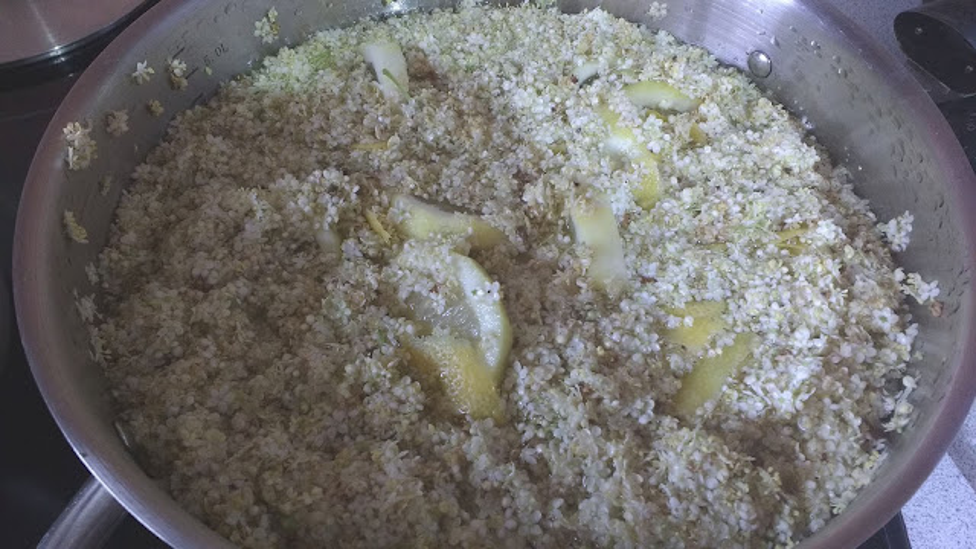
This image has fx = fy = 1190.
(1) Quick one: pixel x=805, y=60 nearer the lens than pixel x=209, y=319?
Solution: no
(2) camera to pixel x=237, y=55 distance pls
Reply in plain English.
Solution: That's 50.2cm.
(3) Can you tell how far the pale yellow citrus wedge at x=468, y=313 is from the camera? Reply in plain English.
Solution: Looks like 43.7cm.
(4) Need depth of pixel x=246, y=22 from the camera. Reply in plain English.
Solution: Close to 49.6cm.
(5) The pale yellow citrus wedge at x=468, y=313 from pixel x=237, y=55, distance? Reply in plain English.
Solution: roughly 16.0cm
(6) How long would a straight line from pixel x=246, y=22 to pixel x=805, y=60 be? Reply in plain English.
Solution: It's about 23.6cm.
